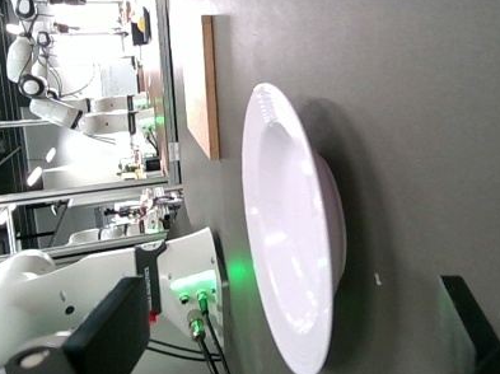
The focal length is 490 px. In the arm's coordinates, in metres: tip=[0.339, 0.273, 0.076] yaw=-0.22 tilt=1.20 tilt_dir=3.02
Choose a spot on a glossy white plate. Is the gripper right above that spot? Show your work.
Glossy white plate: at (293, 209)
Going straight down, the gripper lands at: (495, 248)
Error right in the image ≈ -0.224 m
Error up in the image ≈ -0.066 m (measured in the arm's xy plane; from this camera angle, the point appears above the landing spot)
Image right, in the arm's axes = (cos(yaw), sin(yaw)) = (cos(-0.22), sin(-0.22)) = (0.976, -0.218)
Image up, in the arm's axes = (-sin(yaw), cos(yaw)) = (0.218, 0.976)
Move = error right × image right + error up × image up = -0.224 × (0.976, -0.218) + (-0.066) × (0.218, 0.976) = (-0.233, -0.016) m
Target = tip + move = (0.339, 0.273) + (-0.233, -0.016) = (0.106, 0.257) m
Length of the move = √((-0.233)² + (-0.016)²) = 0.234 m
Lined up (within 0.02 m)? 0.234 ≥ 0.02, so no
